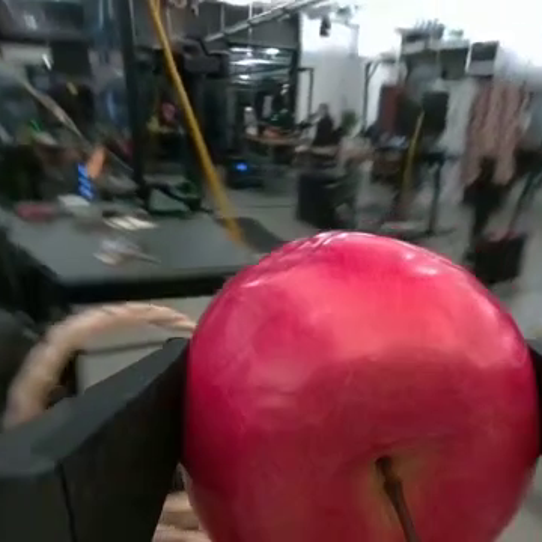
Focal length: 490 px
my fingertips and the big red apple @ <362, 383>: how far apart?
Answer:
1.2 in
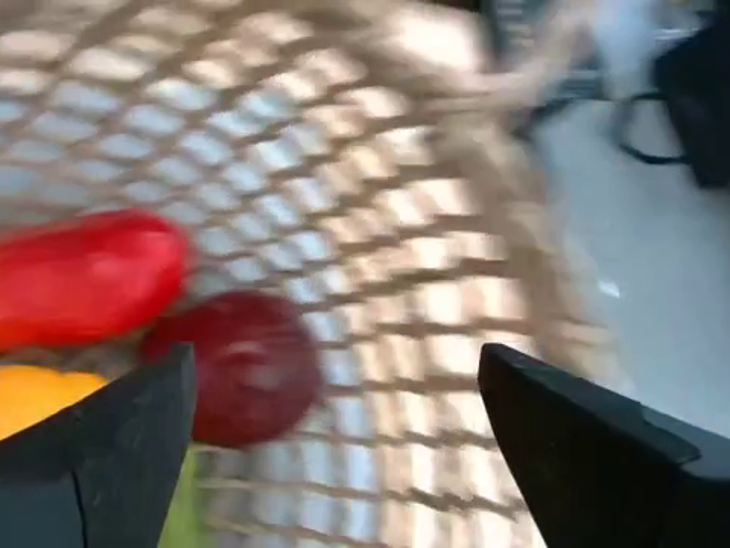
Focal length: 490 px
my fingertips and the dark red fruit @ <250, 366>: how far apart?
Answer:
4.7 in
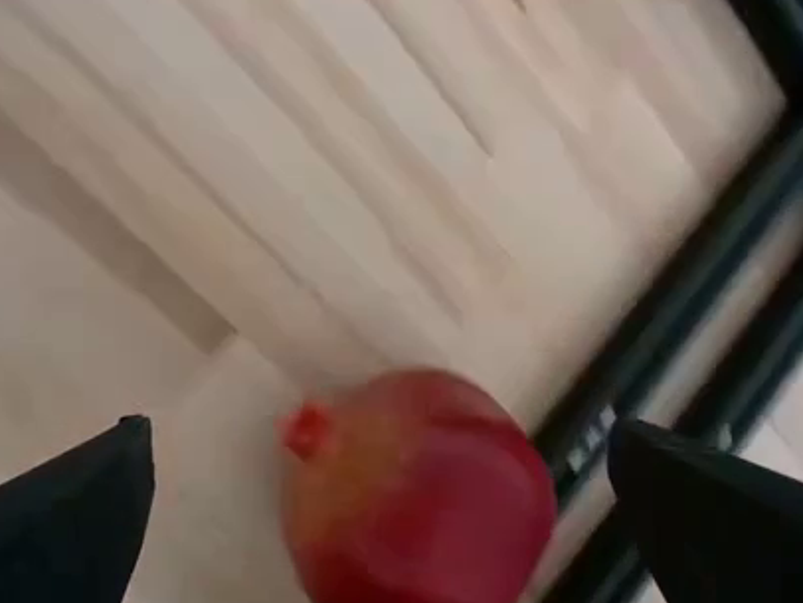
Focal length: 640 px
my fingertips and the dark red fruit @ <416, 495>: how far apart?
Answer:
2.4 in
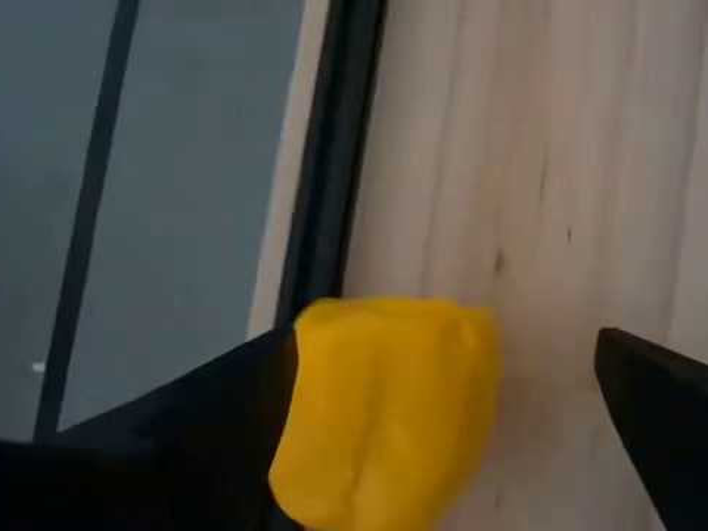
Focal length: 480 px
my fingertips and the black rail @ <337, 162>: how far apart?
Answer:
4.7 in
